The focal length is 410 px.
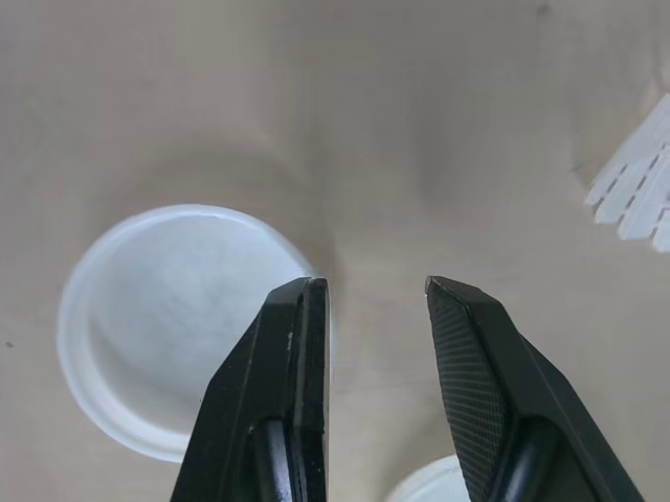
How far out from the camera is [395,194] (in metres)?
0.119

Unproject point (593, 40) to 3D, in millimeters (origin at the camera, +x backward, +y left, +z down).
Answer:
(-119, -75, -62)

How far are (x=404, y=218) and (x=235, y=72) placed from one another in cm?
6.2

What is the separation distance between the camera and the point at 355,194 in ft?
0.389

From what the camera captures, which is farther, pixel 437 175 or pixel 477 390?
pixel 437 175

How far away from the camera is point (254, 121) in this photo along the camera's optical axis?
11.5 centimetres

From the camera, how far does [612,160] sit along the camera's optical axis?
12.3 centimetres

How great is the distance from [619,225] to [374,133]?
8.0cm

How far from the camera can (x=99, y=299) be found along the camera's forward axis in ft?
0.356

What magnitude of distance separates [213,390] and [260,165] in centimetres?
7.0

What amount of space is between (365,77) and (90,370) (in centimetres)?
10.9

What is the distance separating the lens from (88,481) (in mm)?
117

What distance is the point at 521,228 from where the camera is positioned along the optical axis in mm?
123

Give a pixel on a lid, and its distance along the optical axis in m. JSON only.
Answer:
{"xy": [169, 325], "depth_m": 0.111}

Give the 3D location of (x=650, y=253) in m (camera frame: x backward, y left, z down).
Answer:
(-0.126, -0.097, 0.000)

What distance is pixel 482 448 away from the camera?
0.219ft

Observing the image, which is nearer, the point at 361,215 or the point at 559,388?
the point at 559,388
